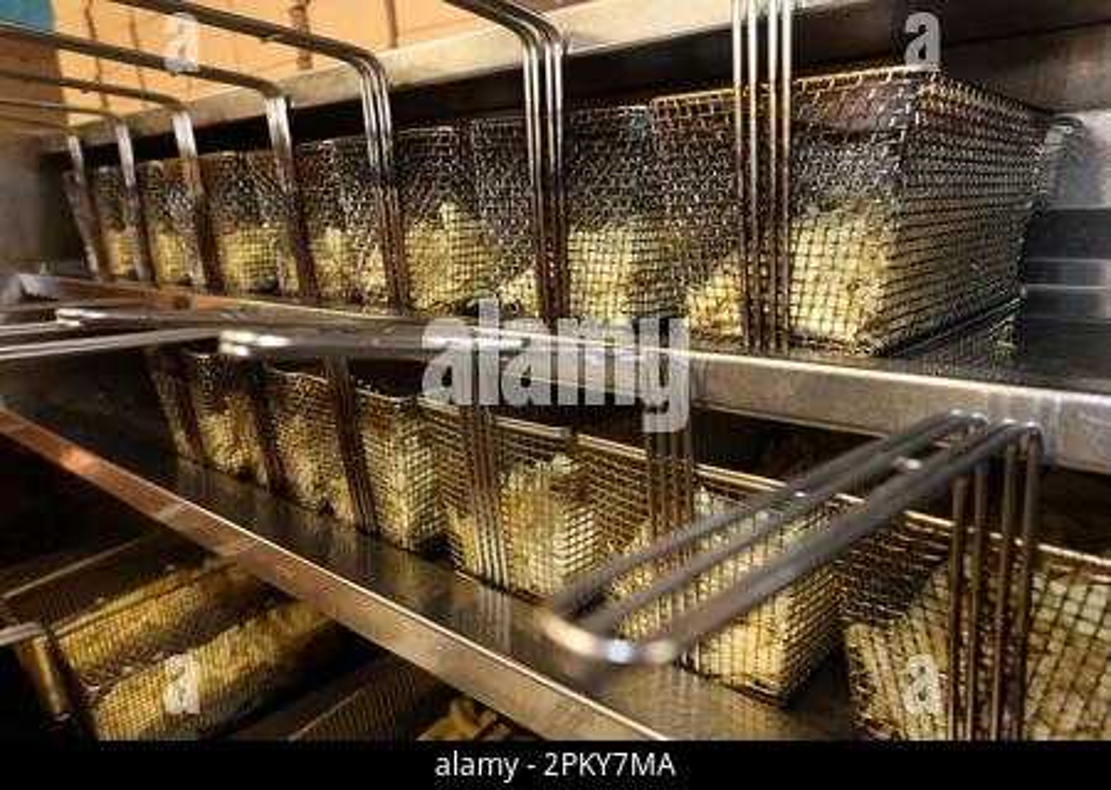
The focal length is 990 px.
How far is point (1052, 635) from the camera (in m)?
0.584
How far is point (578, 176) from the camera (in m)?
0.765
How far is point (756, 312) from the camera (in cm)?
66.4
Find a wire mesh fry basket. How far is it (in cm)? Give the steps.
Position in the image: (860, 206)
Edge pixels: (667, 220), (1033, 191)
Size in the image = √((1033 - 667)² + (220 - 191)²) = 367 px
Actual size ≈ 24.0 cm
Distance from the camera = focal length · actual size / size in the image = 990 · 24.0 / 367 = 64.7 cm
